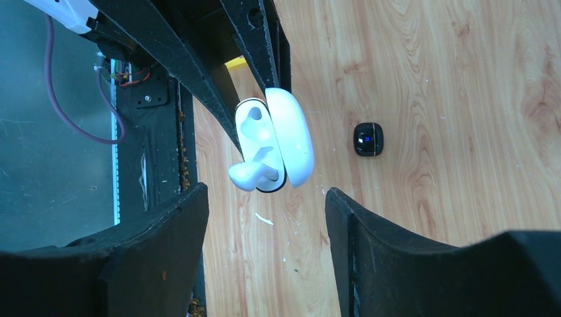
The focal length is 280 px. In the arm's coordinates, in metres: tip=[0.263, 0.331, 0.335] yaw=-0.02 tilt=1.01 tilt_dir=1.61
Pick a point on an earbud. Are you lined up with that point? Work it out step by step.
Earbud: at (246, 172)
Going straight down, the gripper lands at: (267, 191)
Gap right in the image ≈ -0.008 m
Gap up in the image ≈ 0.009 m
Image right, in the arm's axes = (cos(yaw), sin(yaw)) = (cos(-0.02), sin(-0.02)) = (1.000, -0.020)
Image up, in the arm's axes = (-sin(yaw), cos(yaw)) = (0.020, 1.000)
Move = gap right × image right + gap up × image up = -0.008 × (1.000, -0.020) + 0.009 × (0.020, 1.000) = (-0.008, 0.009) m
Goal = tip + move = (0.263, 0.331) + (-0.008, 0.009) = (0.255, 0.340) m
Length of the move = √((-0.008)² + 0.009²) = 0.012 m
Lined up (within 0.02 m)? 0.012 < 0.02, so yes
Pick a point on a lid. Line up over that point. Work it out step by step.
Lid: at (285, 110)
Going straight down, the gripper lands at: (267, 191)
Gap right in the image ≈ 0.011 m
Gap up in the image ≈ 0.037 m
Image right, in the arm's axes = (cos(yaw), sin(yaw)) = (cos(-0.02), sin(-0.02)) = (1.000, -0.020)
Image up, in the arm's axes = (-sin(yaw), cos(yaw)) = (0.020, 1.000)
Move = gap right × image right + gap up × image up = 0.011 × (1.000, -0.020) + 0.037 × (0.020, 1.000) = (0.012, 0.037) m
Goal = tip + move = (0.263, 0.331) + (0.012, 0.037) = (0.275, 0.368) m
Length of the move = √(0.012² + 0.037²) = 0.039 m
Lined up to begin with (within 0.02 m)? 0.039 ≥ 0.02, so no
